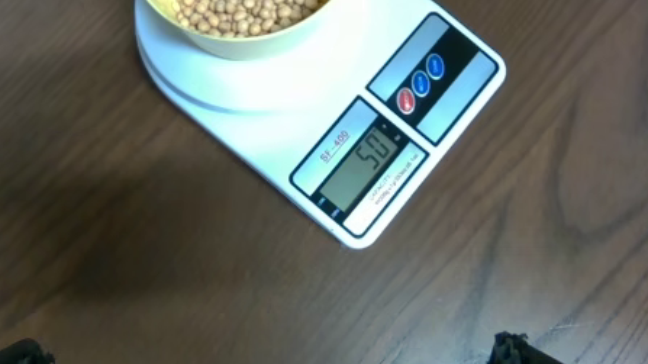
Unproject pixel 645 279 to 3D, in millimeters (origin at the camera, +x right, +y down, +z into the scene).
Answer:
(187, 57, 293)

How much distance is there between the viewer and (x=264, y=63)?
27.1 centimetres

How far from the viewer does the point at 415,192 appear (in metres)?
0.30

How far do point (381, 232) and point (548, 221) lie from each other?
100mm

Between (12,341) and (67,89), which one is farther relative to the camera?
(67,89)

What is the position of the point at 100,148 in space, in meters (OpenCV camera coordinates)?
(-0.145, -0.022, 0.292)

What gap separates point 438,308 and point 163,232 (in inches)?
6.74

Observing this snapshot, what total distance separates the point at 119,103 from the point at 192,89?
0.07 meters

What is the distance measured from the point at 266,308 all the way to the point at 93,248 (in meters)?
0.11

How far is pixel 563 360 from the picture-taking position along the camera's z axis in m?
0.28

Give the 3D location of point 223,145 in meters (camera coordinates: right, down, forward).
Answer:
(-0.064, -0.023, 0.298)

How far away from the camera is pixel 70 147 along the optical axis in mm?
292

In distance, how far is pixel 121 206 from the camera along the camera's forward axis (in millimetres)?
284

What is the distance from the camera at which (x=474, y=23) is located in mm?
328

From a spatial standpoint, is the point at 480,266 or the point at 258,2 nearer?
the point at 258,2

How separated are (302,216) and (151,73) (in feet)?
0.42

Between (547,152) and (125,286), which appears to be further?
(547,152)

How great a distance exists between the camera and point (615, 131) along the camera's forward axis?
1.033ft

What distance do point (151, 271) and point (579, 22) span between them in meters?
0.32

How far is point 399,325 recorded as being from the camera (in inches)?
10.91

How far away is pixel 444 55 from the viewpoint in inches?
11.82
